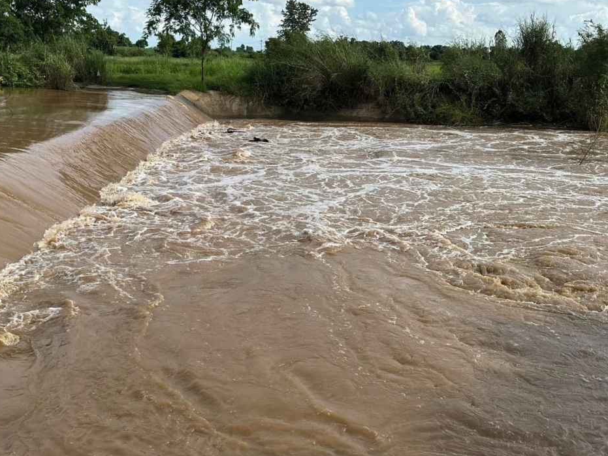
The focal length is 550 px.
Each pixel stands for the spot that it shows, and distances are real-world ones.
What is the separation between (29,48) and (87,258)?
1705 cm

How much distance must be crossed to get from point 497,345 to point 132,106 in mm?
12803

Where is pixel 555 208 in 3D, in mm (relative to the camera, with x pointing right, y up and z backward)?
(3733, 287, -8309)

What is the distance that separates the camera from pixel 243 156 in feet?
39.5

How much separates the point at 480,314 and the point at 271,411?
2.24m

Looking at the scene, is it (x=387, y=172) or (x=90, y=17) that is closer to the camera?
(x=387, y=172)

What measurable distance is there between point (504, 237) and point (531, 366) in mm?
3139

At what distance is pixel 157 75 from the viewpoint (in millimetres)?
21543

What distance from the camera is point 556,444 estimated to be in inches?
128

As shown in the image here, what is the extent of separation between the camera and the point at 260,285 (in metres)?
5.36

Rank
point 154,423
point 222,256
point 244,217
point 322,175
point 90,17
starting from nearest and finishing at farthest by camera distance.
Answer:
point 154,423
point 222,256
point 244,217
point 322,175
point 90,17

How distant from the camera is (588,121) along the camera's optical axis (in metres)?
17.3

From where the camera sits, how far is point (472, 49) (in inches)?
798

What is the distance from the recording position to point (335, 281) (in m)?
5.50

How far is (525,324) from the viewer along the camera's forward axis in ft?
15.3

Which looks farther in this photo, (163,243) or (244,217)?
(244,217)

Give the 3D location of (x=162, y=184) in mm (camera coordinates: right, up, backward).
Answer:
(-2443, 748, -9378)

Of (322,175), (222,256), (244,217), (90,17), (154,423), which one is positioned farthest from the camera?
(90,17)

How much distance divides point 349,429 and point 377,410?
28 cm

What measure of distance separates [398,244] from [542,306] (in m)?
1.98

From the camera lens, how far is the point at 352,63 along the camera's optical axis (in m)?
19.6

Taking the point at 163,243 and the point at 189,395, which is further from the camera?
the point at 163,243

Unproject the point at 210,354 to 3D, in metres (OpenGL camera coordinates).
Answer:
(-0.70, -0.95, -4.11)
